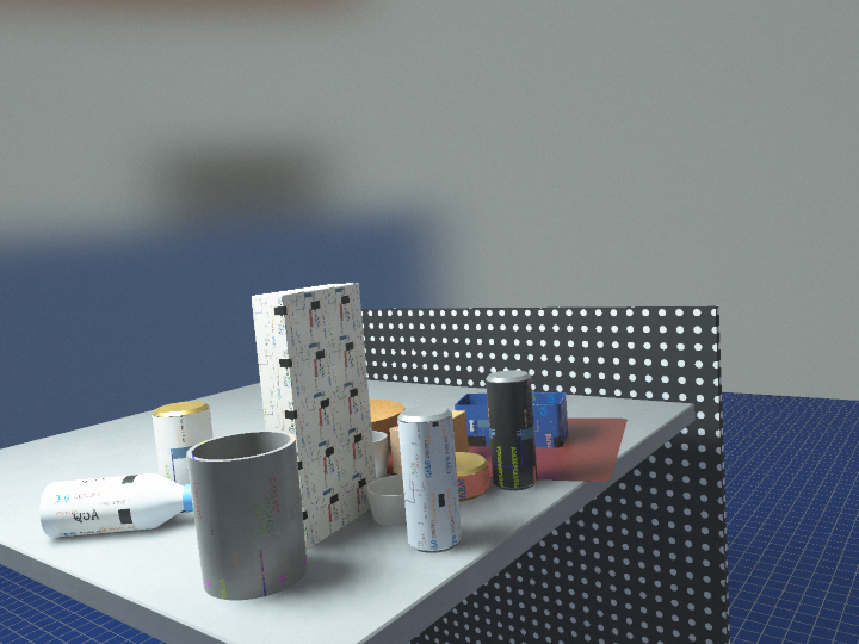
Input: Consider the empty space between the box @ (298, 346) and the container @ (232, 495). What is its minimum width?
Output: 1.3cm
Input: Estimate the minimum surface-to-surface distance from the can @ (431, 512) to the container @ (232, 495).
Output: 9.8cm
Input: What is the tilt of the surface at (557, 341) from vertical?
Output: 0 deg
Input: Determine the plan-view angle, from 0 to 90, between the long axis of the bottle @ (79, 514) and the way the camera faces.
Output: 88 deg
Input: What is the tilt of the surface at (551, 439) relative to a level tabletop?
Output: 90 deg
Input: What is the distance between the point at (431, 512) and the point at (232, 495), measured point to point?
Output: 18.6cm
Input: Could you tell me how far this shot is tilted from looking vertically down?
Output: 84 deg
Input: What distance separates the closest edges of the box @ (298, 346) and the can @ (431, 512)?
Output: 8.8cm
